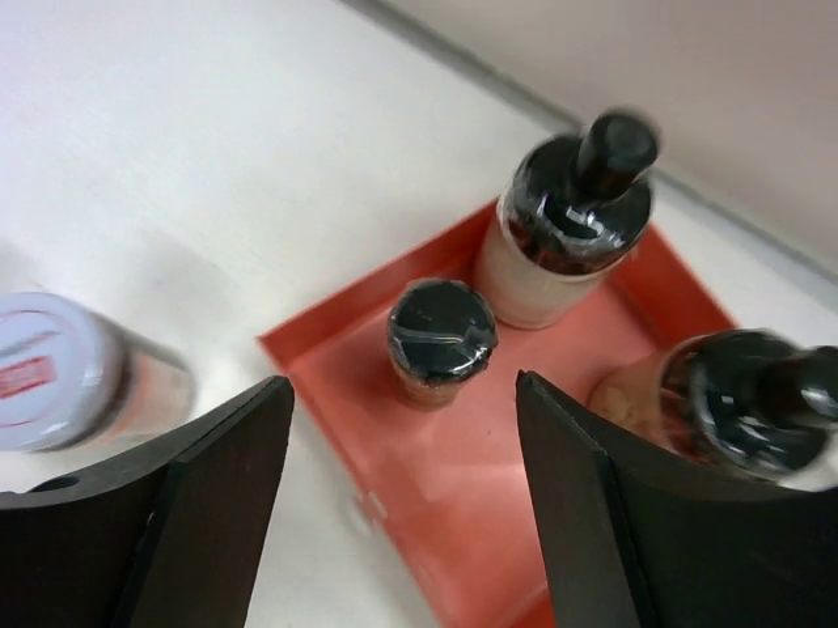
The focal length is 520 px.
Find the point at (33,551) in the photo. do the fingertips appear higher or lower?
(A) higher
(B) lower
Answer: (A)
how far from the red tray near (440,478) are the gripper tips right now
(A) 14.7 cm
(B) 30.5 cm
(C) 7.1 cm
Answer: (A)
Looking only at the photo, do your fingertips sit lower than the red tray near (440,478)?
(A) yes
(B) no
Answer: (B)
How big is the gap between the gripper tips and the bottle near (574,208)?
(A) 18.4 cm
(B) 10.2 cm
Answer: (B)
